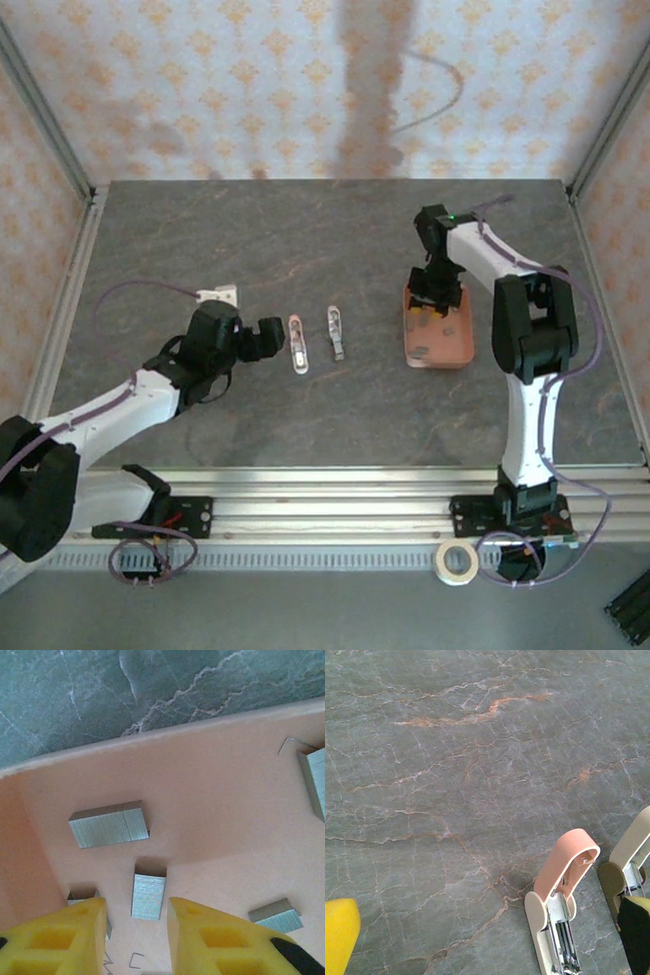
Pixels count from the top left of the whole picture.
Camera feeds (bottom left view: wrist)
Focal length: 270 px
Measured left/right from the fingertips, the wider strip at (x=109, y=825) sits 1.0 cm left.
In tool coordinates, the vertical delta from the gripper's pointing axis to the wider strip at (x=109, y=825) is 2.8 cm up.
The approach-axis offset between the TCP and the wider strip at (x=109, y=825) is 1.2 cm.
